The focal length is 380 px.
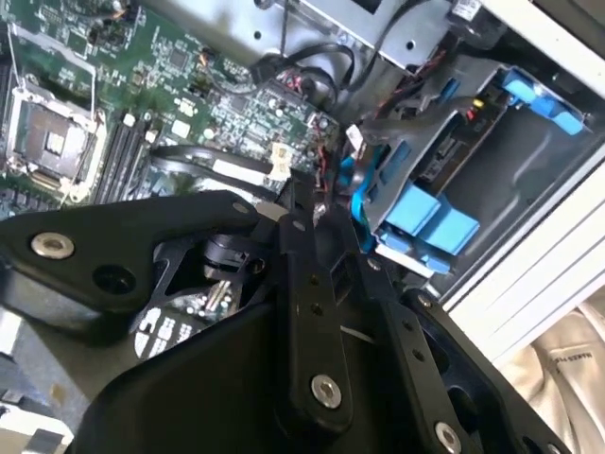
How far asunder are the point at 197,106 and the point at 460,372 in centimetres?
29.6

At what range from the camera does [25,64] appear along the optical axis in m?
0.302

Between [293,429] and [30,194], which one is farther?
[30,194]

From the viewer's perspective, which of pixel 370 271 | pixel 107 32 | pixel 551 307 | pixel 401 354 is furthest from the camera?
pixel 551 307

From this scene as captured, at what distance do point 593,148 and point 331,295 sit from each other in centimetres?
18.6

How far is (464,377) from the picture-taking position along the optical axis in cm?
9.5

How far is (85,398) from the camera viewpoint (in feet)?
0.189

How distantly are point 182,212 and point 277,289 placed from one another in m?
0.031

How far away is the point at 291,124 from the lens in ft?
1.080

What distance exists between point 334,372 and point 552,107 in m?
0.197

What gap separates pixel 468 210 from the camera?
262 millimetres

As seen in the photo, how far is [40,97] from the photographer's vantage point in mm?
311

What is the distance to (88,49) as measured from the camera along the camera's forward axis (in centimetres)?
29.8

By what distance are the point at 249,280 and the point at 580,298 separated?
1.677 ft

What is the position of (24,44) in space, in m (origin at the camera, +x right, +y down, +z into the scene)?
(-0.221, -0.144, 0.295)

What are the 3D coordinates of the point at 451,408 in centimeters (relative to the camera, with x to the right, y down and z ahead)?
(2.9, 3.5, 7.2)

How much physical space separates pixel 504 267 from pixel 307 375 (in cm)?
20.1

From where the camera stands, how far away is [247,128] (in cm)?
33.0

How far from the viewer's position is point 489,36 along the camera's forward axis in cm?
18.6

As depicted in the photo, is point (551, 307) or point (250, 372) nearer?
point (250, 372)

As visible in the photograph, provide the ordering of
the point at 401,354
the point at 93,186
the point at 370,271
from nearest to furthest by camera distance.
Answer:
the point at 401,354, the point at 370,271, the point at 93,186

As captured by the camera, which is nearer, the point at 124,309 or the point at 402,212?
the point at 124,309

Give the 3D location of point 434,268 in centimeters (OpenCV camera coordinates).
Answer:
(8.4, 2.6, 23.5)
